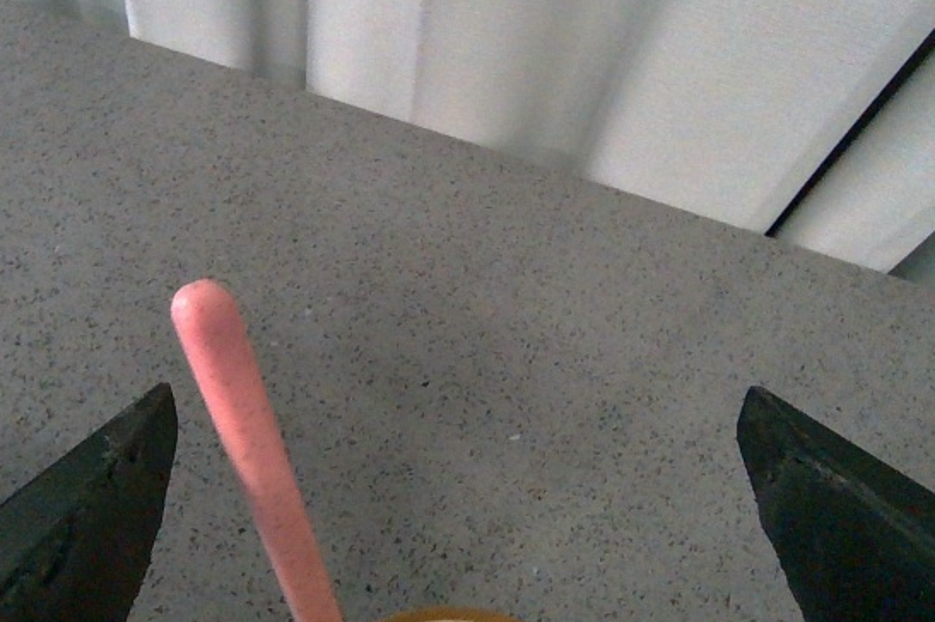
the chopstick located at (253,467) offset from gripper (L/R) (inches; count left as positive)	1.0
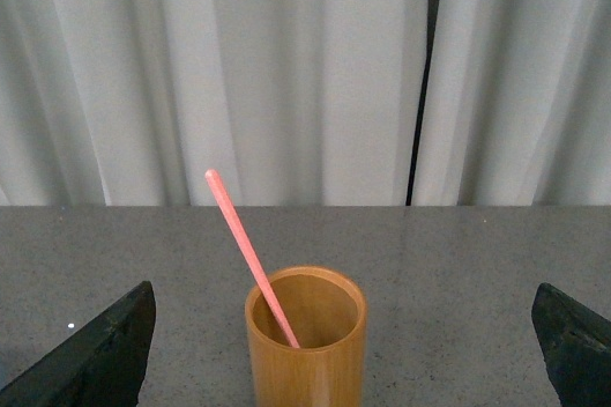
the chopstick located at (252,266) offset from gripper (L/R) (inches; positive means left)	1.6
